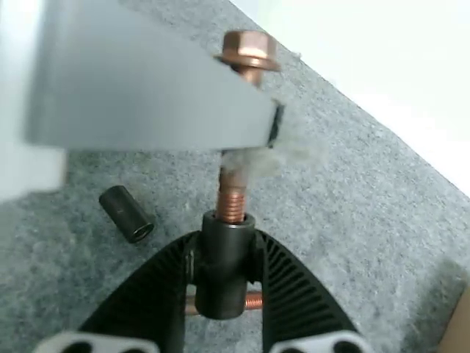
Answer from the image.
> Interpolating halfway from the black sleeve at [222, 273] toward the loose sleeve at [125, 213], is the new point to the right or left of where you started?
left
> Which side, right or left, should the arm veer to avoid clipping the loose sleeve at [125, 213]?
right
